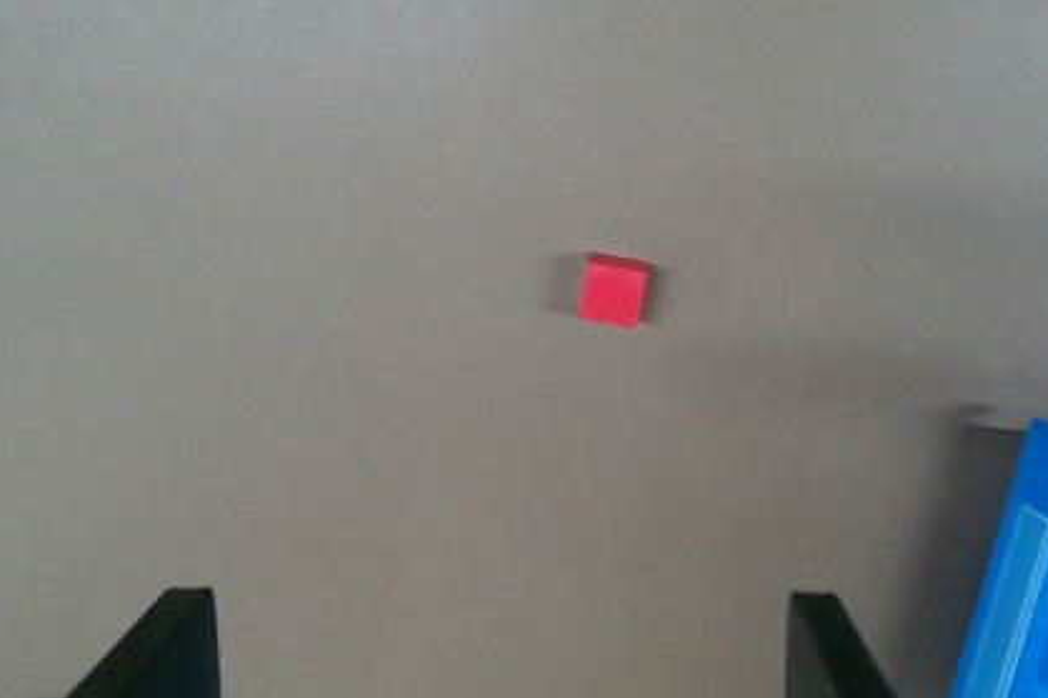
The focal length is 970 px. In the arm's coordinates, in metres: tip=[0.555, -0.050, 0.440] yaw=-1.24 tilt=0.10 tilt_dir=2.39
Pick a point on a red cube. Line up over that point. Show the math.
Red cube: pixel (616, 278)
Going straight down, the gripper lands at: (611, 298)
Error right in the image ≈ 0.004 m
Error up in the image ≈ 0.011 m
Image right, in the arm's axes = (cos(yaw), sin(yaw)) = (cos(-1.24), sin(-1.24)) = (0.325, -0.946)
Image up, in the arm's axes = (-sin(yaw), cos(yaw)) = (0.946, 0.325)
Move = error right · image right + error up · image up = 0.004 · (0.325, -0.946) + 0.011 · (0.946, 0.325) = (0.012, 0.000) m
Goal = tip + move = (0.555, -0.050) + (0.012, 0.000) = (0.567, -0.050) m
Distance to move = √(0.012² + 0.000²) = 0.012 m
Already lined up (within 0.02 m)? 0.012 < 0.02, so yes
